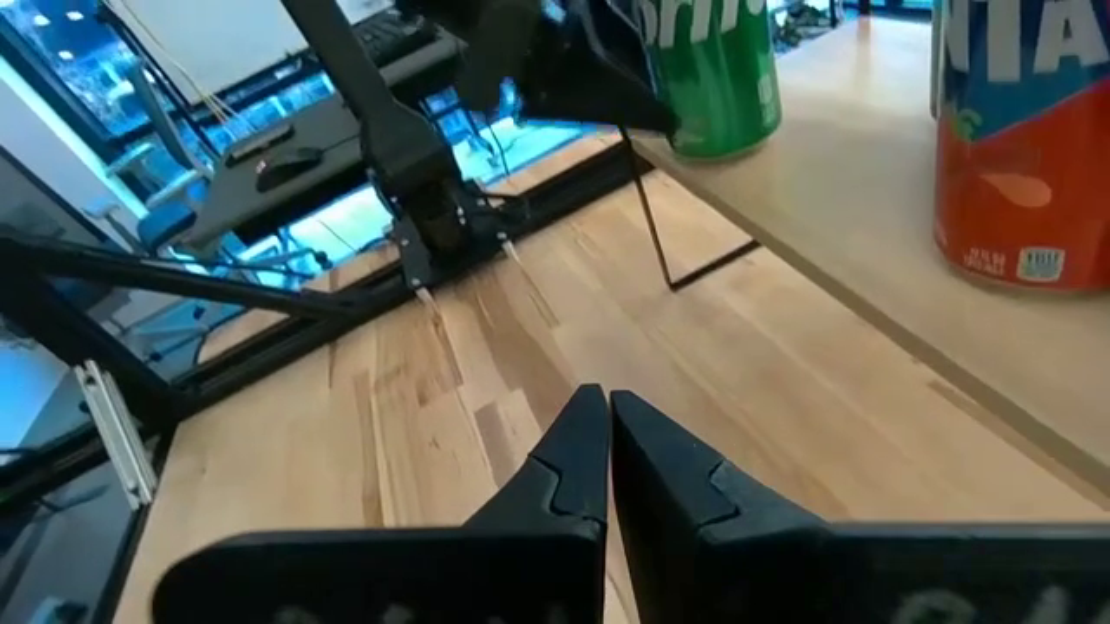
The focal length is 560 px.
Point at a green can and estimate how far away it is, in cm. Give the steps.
Pixel: (706, 35)
Endpoints: (657, 82), (774, 66)
Apparent size = sqrt((774 - 657)**2 + (82 - 66)**2) = 118 px
Actual size ~ 6.3 cm
Distance from the camera = focal length * actual size / apparent size = 560 * 6.3 / 118 = 29.9 cm
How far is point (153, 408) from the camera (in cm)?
59.6
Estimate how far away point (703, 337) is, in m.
0.435
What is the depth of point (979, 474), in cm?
29.1
